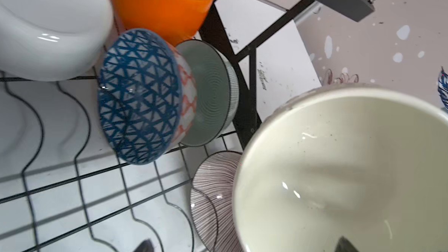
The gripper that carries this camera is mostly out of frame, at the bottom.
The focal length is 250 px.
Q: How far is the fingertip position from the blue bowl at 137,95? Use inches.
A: Approximately 9.1 inches.
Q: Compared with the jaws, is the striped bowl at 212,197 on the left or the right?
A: Left.
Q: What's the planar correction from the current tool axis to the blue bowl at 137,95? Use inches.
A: Left by 4.5 inches, down by 1.2 inches.
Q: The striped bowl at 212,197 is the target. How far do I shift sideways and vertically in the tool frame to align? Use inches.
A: Left by 1.3 inches, down by 5.4 inches.
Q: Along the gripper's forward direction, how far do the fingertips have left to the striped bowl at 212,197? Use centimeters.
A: Approximately 16.1 centimeters.
